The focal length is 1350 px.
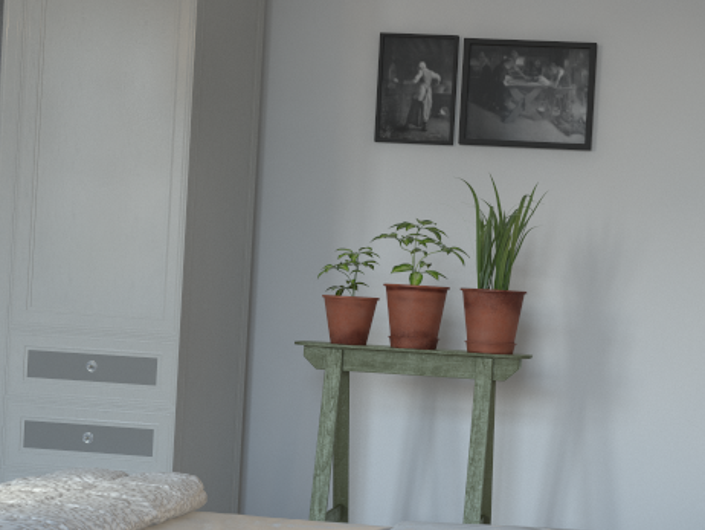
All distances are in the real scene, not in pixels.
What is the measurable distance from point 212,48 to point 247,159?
466mm

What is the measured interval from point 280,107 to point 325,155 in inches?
8.4

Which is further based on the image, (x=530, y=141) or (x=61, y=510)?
(x=530, y=141)

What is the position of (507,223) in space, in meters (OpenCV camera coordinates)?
(0.43, -0.11, 3.71)

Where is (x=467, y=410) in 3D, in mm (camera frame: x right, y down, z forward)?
(363, 457, 4237)

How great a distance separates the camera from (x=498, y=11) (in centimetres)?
425

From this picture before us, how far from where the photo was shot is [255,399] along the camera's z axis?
4.38 meters

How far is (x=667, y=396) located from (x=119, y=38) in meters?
1.92

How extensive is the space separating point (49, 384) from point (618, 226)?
1.74m

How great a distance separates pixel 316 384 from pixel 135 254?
891 mm

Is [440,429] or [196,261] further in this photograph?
[440,429]

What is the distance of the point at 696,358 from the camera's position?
4089 mm

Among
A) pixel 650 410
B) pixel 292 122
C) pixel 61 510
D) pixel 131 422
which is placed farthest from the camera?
pixel 292 122

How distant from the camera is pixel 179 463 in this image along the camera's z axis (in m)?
3.71

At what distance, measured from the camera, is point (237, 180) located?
411 cm

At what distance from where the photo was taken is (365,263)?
3846 millimetres

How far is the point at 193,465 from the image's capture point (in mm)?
3832

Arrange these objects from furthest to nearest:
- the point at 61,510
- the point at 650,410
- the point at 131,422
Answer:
the point at 650,410 → the point at 131,422 → the point at 61,510

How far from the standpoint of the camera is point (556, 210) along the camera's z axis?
4.19 meters

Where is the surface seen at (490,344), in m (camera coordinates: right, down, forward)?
(0.38, 0.22, 3.70)

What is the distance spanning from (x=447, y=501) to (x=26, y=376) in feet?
4.41

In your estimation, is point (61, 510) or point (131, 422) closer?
point (61, 510)

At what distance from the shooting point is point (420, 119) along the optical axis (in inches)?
169
